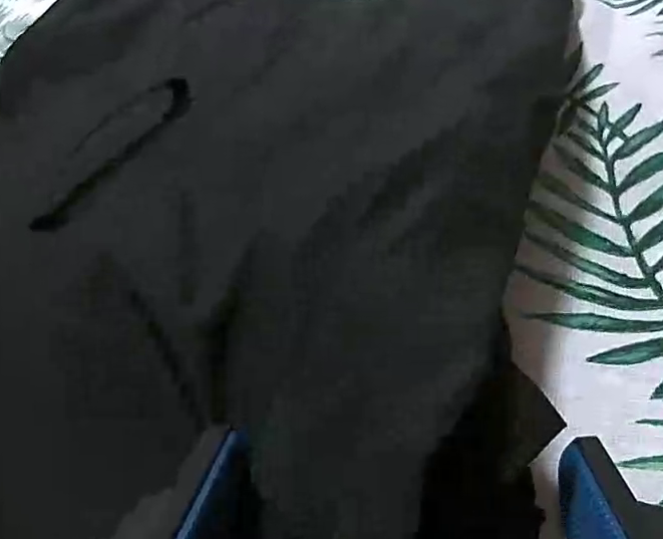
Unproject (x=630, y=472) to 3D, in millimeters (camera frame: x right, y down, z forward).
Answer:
(57, 40, 105)

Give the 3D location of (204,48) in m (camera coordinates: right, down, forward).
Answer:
(-0.060, -0.100, 0.266)

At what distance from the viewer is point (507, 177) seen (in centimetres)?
14.7

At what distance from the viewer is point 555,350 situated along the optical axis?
0.136 m

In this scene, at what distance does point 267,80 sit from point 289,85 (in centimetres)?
1.3

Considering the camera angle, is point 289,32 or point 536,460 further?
point 289,32

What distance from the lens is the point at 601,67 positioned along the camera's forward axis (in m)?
0.221

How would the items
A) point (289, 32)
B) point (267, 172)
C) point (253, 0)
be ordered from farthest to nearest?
point (253, 0) > point (289, 32) > point (267, 172)

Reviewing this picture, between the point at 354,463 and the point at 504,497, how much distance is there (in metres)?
0.028

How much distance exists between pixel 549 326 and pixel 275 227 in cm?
7.3

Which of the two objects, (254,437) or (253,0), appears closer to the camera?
(254,437)

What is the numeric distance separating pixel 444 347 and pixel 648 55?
0.611 feet

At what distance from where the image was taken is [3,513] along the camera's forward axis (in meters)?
0.123

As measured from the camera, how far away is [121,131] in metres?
0.230

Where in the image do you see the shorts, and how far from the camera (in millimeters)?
(116, 270), 167 millimeters

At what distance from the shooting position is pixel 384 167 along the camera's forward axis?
0.518 feet

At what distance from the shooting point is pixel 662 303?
0.449 feet

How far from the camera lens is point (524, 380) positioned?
0.120 metres
